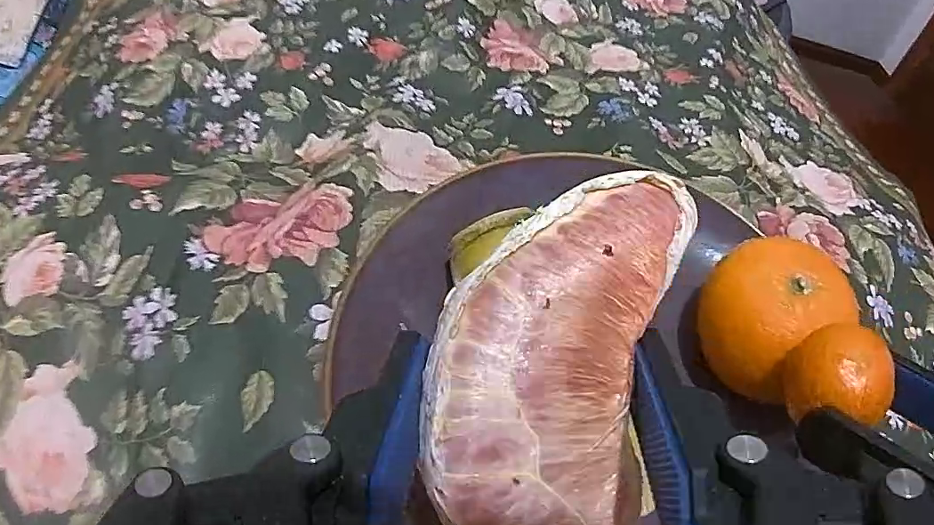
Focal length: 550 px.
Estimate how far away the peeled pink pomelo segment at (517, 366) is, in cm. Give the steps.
Actual span ≈ 4.0 cm
Endpoints: (432, 350), (630, 389)
Span in pixels = √((630 − 432)² + (389 − 350)²) = 202 px
Distance = focal length × actual span ÷ span in pixels = 550 × 4.0 ÷ 202 = 10.9 cm
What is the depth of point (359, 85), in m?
0.301
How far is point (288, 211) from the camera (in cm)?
20.5
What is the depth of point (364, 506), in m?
0.068
